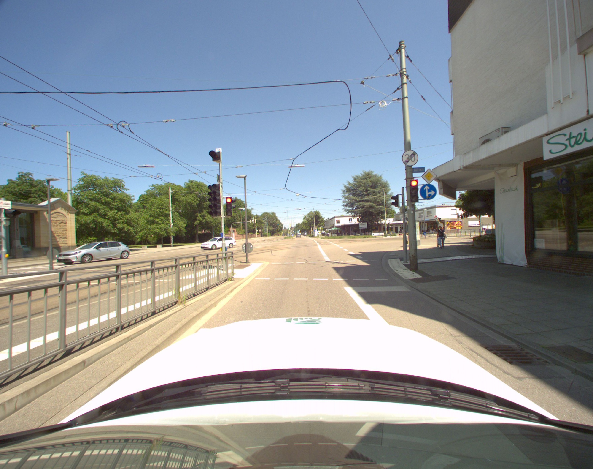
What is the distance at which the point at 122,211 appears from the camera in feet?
92.0

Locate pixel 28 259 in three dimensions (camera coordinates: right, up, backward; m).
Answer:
(-21.79, -2.05, -17.74)

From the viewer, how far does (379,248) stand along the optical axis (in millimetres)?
18909

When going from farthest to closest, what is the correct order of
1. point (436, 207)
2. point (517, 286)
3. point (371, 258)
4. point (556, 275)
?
point (436, 207)
point (371, 258)
point (556, 275)
point (517, 286)

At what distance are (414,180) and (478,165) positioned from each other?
1872mm

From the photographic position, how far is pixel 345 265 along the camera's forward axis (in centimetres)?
1027

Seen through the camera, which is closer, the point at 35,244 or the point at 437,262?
the point at 437,262

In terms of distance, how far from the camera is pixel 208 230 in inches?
2290

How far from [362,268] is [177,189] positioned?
51940 mm

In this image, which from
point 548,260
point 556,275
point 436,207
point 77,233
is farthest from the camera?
point 436,207

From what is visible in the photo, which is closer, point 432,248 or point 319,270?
point 319,270

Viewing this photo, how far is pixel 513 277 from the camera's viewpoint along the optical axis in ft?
19.7

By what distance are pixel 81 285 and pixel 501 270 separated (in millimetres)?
9785

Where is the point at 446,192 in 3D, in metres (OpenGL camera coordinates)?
(6.22, 1.70, -9.46)

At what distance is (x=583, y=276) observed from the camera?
5.47 m

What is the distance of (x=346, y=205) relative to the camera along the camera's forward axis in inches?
2608

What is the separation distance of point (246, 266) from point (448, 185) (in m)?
9.88

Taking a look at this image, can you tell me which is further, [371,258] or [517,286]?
[371,258]

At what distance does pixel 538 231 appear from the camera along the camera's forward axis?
23.0 ft

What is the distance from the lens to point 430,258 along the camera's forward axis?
1079 cm

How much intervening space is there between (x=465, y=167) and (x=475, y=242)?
917 centimetres

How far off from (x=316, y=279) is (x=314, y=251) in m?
10.8

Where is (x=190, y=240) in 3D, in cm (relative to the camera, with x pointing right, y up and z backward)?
(-2770, -183, -5589)
